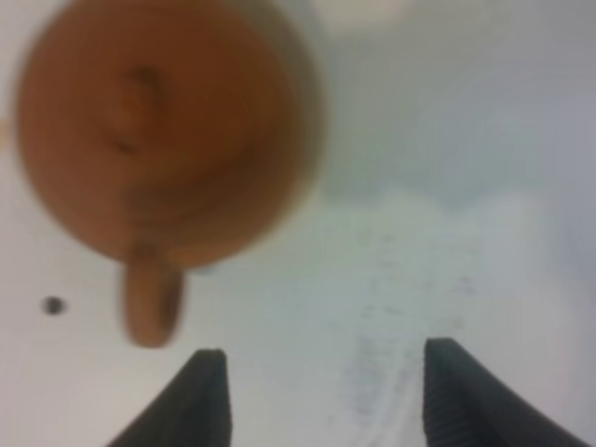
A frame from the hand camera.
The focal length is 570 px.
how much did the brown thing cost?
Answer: can't tell from the photo
The point at (103, 308): more than 10 centimetres from the lens or not?
Answer: Yes
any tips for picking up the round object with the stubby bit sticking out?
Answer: grip the stubby part gently and keep it level
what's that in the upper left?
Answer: a round brown object with a stubby handle-like part
does the camera sit more than 32 centimetres from the point at (9, 50)
Answer: No
